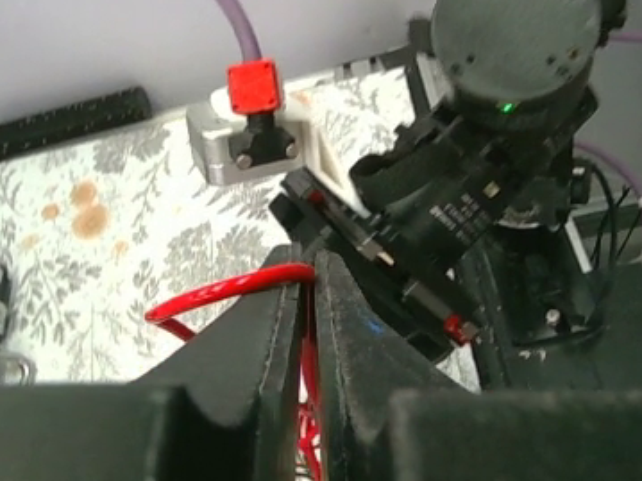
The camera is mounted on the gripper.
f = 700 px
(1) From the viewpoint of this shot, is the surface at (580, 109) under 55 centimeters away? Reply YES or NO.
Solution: YES.
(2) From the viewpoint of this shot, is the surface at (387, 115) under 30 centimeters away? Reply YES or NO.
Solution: NO.
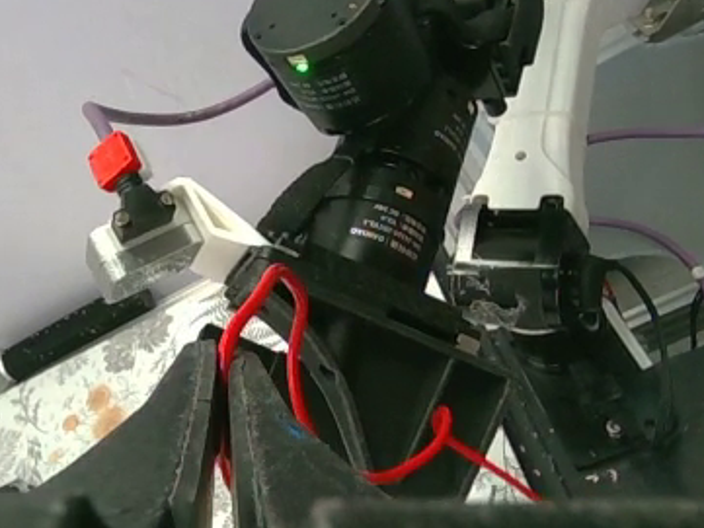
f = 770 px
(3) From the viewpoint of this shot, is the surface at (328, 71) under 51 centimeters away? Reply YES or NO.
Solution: YES.
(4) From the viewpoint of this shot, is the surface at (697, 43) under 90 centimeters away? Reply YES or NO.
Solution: YES.
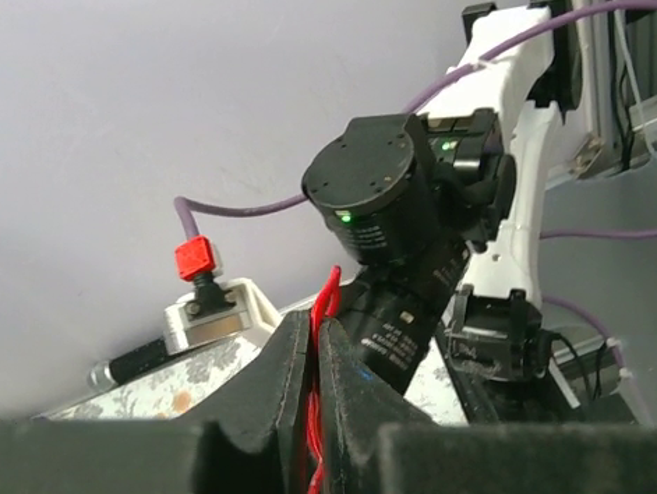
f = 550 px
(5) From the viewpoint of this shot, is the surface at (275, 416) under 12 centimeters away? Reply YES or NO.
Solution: YES.
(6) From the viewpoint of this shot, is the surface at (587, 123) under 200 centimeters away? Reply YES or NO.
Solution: YES.
